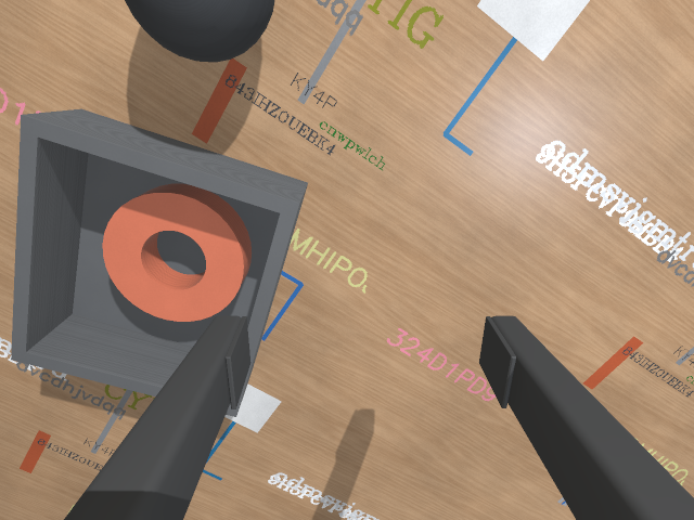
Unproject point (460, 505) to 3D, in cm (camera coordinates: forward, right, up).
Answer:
(30.8, 8.1, -17.6)

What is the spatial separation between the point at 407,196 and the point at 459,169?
1.15 inches

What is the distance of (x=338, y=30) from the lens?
19.4 cm

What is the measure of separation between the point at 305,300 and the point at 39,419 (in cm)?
19.7

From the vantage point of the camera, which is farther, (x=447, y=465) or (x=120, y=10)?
(x=447, y=465)

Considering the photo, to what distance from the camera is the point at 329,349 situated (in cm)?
25.9

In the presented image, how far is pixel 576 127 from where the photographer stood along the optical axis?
210 millimetres

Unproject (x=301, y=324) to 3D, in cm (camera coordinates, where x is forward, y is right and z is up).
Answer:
(25.2, -2.6, -3.8)

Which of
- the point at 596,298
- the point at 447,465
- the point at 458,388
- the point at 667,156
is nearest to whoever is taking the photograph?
the point at 667,156

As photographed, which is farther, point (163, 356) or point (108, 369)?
point (163, 356)

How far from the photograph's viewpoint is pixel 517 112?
20.7 centimetres

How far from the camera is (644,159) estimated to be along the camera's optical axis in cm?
21.5

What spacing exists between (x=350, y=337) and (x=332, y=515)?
151 mm

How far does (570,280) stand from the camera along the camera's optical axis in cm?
24.1

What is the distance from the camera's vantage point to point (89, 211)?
224 mm

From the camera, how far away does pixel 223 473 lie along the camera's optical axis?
0.298m

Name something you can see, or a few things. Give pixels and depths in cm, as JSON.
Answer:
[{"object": "tray", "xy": [71, 228], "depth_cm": 21.7}]

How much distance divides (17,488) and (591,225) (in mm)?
410
